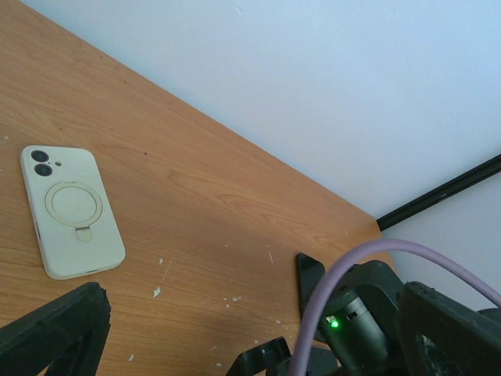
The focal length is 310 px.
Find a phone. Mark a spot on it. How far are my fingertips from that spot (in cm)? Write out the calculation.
Where the fingertips would meet: at (252, 301), depth ≈ 9.5 cm
Phone: at (81, 243), depth ≈ 30.8 cm
Ahead = object depth - fingertip depth = 30.8 - 9.5 = 21.3 cm
Right of the fingertips ≈ -17.1 cm
Down from the fingertips ≈ 2.0 cm
Distance = √(ahead² + right² + down²) = √(21.3² + (-17.1)² + 2.0²) = 27.4 cm
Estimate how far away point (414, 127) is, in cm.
68.5
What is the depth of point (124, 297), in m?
0.319
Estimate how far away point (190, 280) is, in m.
0.386
